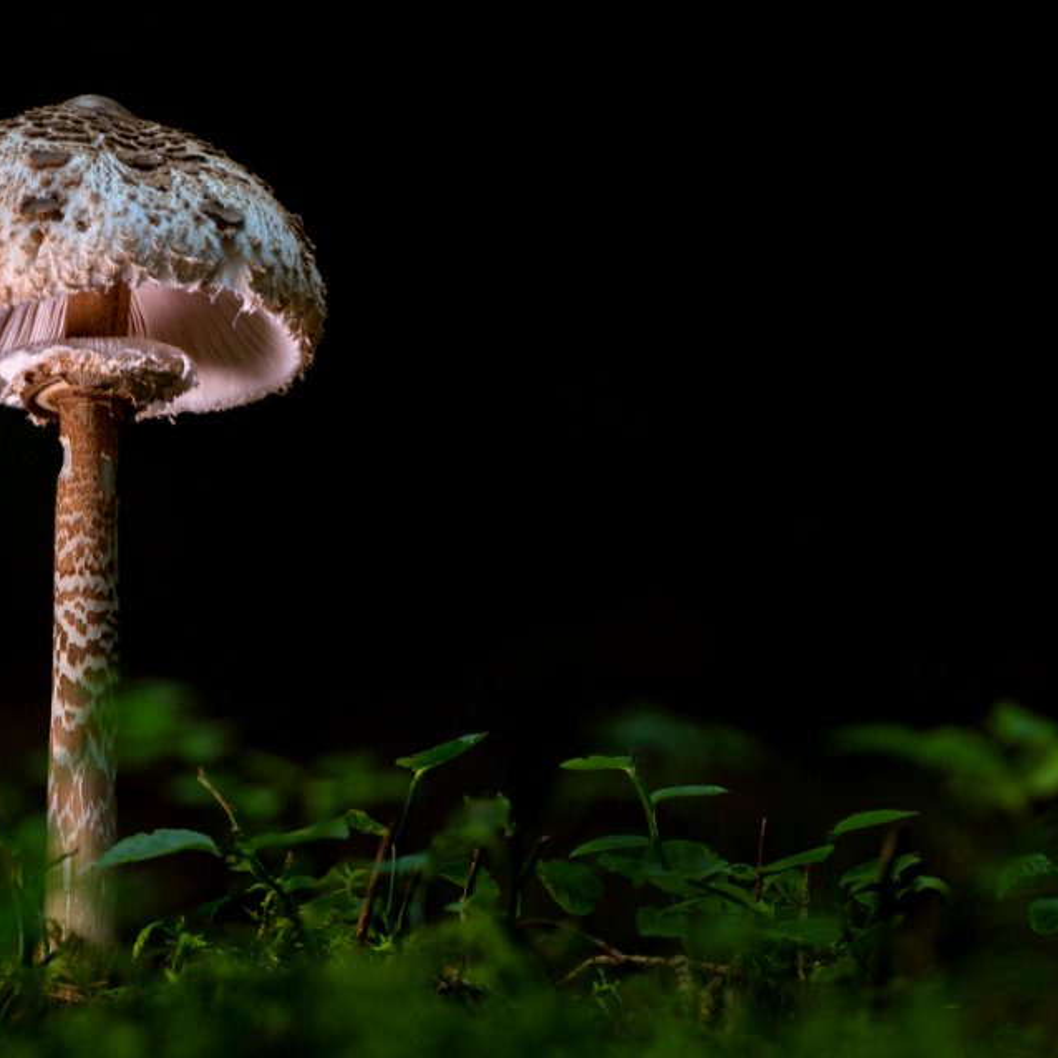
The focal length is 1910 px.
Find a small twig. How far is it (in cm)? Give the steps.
Pixel: (642, 962)
Edge pixels: (569, 970), (732, 969)
Apparent size = sqrt((732 - 569)^2 + (970 - 969)^2) = 163 px
Physical size ≈ 3.6 cm
Depth = focal length * physical size / apparent size = 1910 * 3.6 / 163 = 42.2 cm
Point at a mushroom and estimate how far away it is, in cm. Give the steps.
Pixel: (90, 349)
Edge pixels: (83, 939), (90, 97)
Apparent size = sqrt((90 - 83)^2 + (939 - 97)^2) = 842 px
Physical size ≈ 22.9 cm
Depth = focal length * physical size / apparent size = 1910 * 22.9 / 842 = 51.9 cm
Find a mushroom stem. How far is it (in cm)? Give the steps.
Pixel: (83, 665)
Edge pixels: (78, 934), (88, 397)
Apparent size = sqrt((88 - 78)^2 + (934 - 397)^2) = 537 px
Physical size ≈ 14.9 cm
Depth = focal length * physical size / apparent size = 1910 * 14.9 / 537 = 53.0 cm
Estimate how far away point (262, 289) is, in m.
0.511
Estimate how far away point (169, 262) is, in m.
0.492
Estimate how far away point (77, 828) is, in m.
0.515
